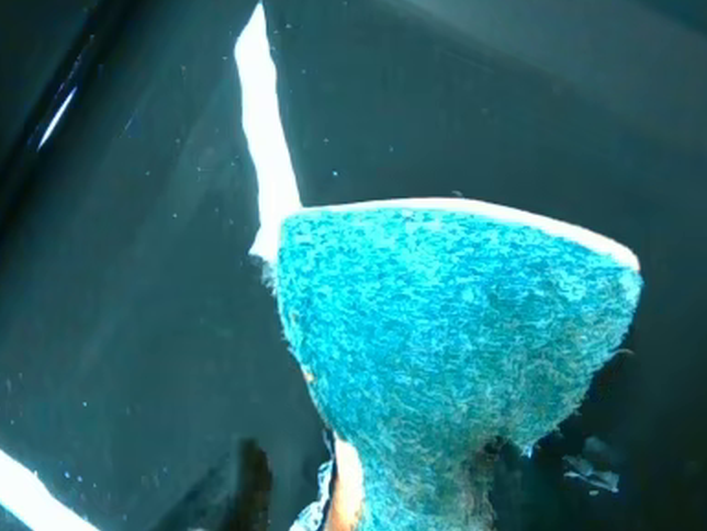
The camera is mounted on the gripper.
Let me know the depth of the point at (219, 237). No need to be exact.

5 inches.

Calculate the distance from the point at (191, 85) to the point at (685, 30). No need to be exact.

4 inches.

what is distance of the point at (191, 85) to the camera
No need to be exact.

5 inches.

